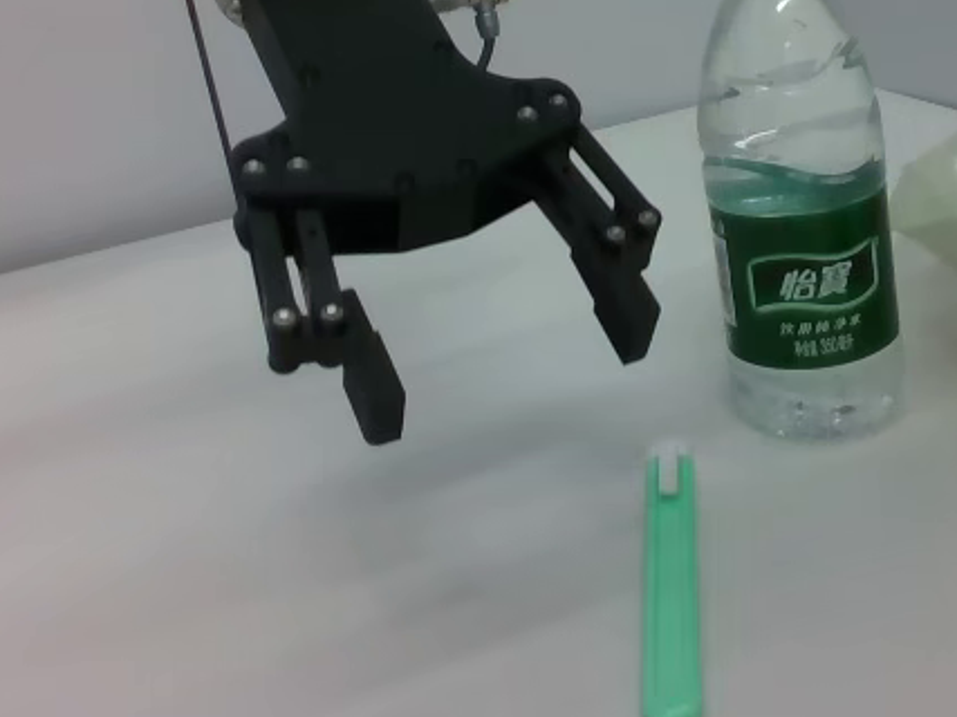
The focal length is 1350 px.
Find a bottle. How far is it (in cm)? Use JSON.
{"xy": [805, 240], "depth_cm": 42.8}
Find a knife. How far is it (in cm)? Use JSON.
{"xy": [675, 585], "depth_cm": 37.2}
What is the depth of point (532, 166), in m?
0.362
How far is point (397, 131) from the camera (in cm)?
34.0
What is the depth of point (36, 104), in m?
0.785
